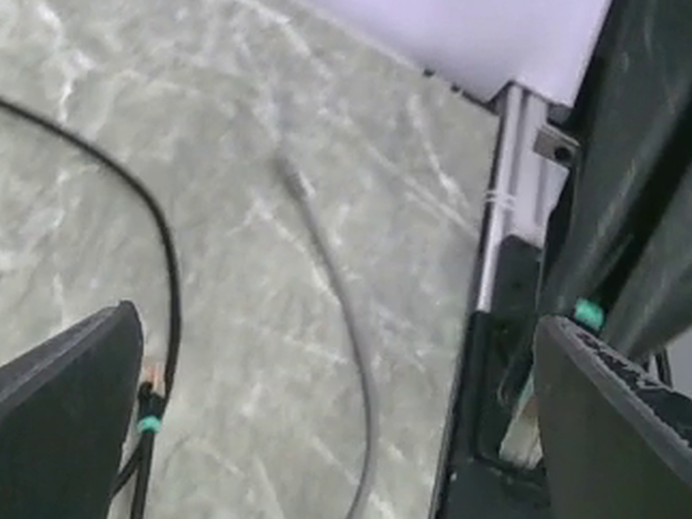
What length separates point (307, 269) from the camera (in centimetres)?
57.8

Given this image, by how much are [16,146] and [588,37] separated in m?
0.493

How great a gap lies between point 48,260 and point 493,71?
47.0 centimetres

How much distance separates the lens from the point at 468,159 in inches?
28.16

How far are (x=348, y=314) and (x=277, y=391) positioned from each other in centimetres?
8.2

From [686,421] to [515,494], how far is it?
0.487m

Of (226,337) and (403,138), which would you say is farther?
(403,138)

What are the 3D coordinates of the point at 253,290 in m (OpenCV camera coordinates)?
(-0.060, 0.020, 0.550)

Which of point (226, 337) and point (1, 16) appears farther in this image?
point (1, 16)

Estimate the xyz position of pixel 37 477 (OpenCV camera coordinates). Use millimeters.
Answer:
(-39, 27, 107)

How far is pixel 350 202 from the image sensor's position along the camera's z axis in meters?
0.629

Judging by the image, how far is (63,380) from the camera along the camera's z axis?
0.115 metres

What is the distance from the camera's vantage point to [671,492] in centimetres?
8.1

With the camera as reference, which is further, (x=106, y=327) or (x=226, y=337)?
(x=226, y=337)

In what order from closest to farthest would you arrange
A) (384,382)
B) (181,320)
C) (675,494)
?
(675,494)
(181,320)
(384,382)

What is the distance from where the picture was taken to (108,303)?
499 millimetres

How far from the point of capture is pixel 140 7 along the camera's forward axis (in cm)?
63.1

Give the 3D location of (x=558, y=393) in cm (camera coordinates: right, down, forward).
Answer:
(3.3, 2.0, 12.8)

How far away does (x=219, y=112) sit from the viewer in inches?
24.19

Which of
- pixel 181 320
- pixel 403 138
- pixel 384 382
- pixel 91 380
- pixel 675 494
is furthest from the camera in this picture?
pixel 403 138

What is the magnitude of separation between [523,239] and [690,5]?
1.679ft

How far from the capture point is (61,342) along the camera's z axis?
12.6 cm

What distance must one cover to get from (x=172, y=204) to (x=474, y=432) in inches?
9.90
